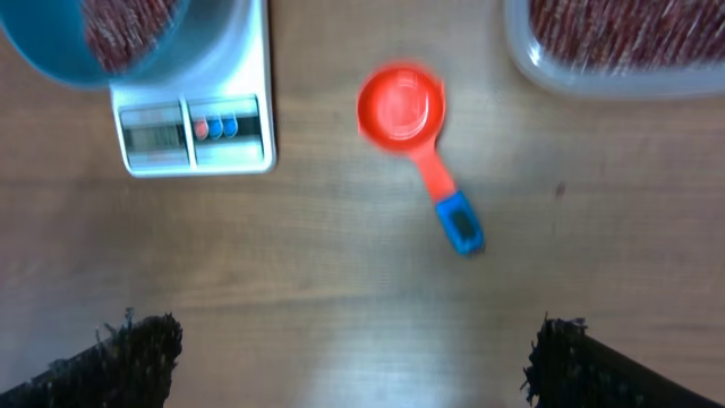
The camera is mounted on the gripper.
Prompt: How far ahead of the fingertips is the scale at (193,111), measured along the gripper's pointing direction in cm?
Response: about 24.6 cm

Prompt: Is the scoop within 2 cm of the gripper's line of approach?
Response: nope

Prompt: how far to the blue bowl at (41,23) from gripper tips in each direction
Give it in cm.
Response: 23.9 cm left; 8.0 cm up; 23.0 cm forward

Prompt: What's the along-axis gap between the gripper tips and the scoop in cm?
Response: about 21.1 cm

Prompt: what correction lines the end effector up with the scale? horizontal and vertical
Give it in cm.
Response: 14.5 cm left; 1.1 cm up

